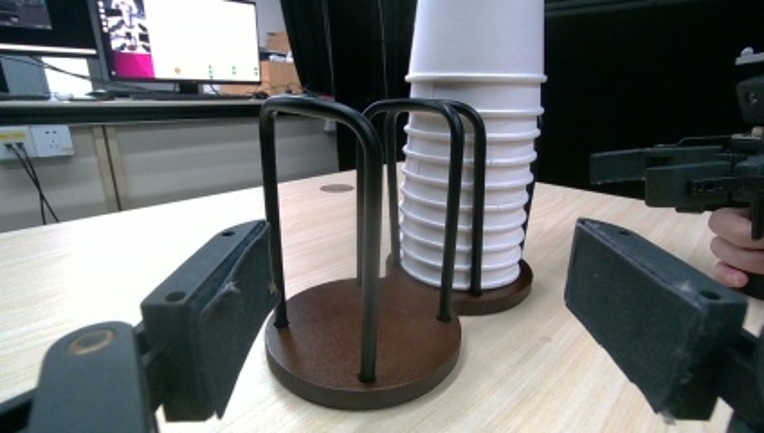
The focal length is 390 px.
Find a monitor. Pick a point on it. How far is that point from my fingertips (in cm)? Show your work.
Where the fingertips would meet: at (415, 242), depth ≈ 11.4 cm
Monitor: at (184, 42), depth ≈ 127.8 cm
Ahead = object depth - fingertip depth = 127.8 - 11.4 = 116.4 cm
Right of the fingertips ≈ -66.1 cm
Down from the fingertips ≈ -58.2 cm
Distance = √(ahead² + right² + down²) = √(116.4² + (-66.1)² + (-58.2)²) = 146.0 cm
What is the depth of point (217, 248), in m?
0.080
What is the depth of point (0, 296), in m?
0.262
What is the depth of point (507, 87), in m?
0.219
